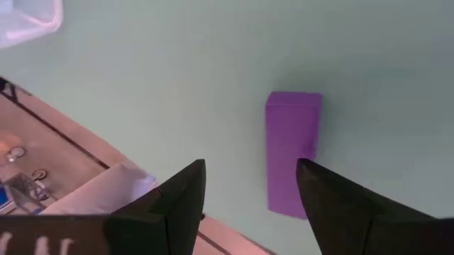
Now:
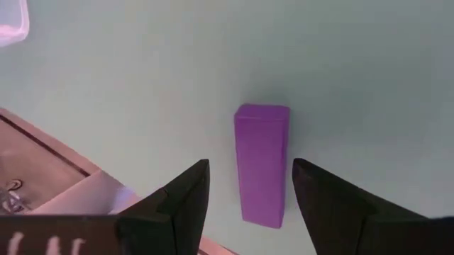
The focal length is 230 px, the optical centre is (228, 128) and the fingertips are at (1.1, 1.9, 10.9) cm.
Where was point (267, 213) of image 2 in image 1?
[292, 203]
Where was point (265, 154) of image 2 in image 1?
[297, 143]
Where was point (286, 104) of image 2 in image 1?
[318, 91]
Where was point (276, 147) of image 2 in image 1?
[306, 135]
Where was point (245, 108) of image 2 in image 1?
[275, 95]
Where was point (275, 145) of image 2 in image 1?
[306, 133]
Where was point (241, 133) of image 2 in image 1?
[271, 121]
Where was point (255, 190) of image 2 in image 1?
[284, 179]
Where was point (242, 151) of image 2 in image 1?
[270, 139]
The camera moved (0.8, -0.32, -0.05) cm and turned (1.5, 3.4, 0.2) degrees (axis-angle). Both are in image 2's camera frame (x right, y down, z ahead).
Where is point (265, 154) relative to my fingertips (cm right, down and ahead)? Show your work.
Match in image 1: (297, 143)
Lens distortion: small
Corrected for the turn = (297, 143) rotated by (-1.5, -3.4, -0.2) degrees = (283, 149)
Disparity in x = 283 - 265 = 18 px
Pixels from centre = 283 - 228 = 55 px
Depth = (focal length × move right - pixels from centre × move ahead) / disparity = (230 × 0.8 - 55 × (-0.05)) / 18 = (184 - (-2.75)) / 18 = 186.75 / 18 = 10.4 cm
Right of the camera = (x - centre x) × depth / focal length = (265 - 228) × 10.4 / 230 = 1.7 cm
Down from the camera = (y - centre y) × depth / focal length = (154 - 128) × 10.4 / 230 = 1.2 cm
From the fingertips = (right, down, depth) - fingertips = (1.7, 1.2, 10.4) - (1.1, 1.9, 10.9) = (0.6, -0.7, -0.5) cm
Is that point where the fingertips would close? yes
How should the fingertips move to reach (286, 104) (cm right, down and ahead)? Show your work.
Match in image 1: (318, 91)
Lens distortion: small
Corrected for the turn = (318, 91) rotated by (-1.5, -3.4, -0.2) degrees = (302, 98)
Disparity in x = 302 - 286 = 16 px
Pixels from centre = 302 - 228 = 74 px
Depth = (focal length × move right - pixels from centre × move ahead) / disparity = (230 × 0.8 - 74 × (-0.05)) / 16 = (184 - (-3.7)) / 16 = 187.7 / 16 = 11.7 cm
Right of the camera = (x - centre x) × depth / focal length = (286 - 228) × 11.7 / 230 = 3.0 cm
Down from the camera = (y - centre y) × depth / focal length = (104 - 128) × 11.7 / 230 = -1.2 cm
From the fingertips = (right, down, depth) - fingertips = (3.0, -1.2, 11.7) - (1.1, 1.9, 10.9) = (1.9, -3.1, 0.8) cm
Is that point where the fingertips would close? no
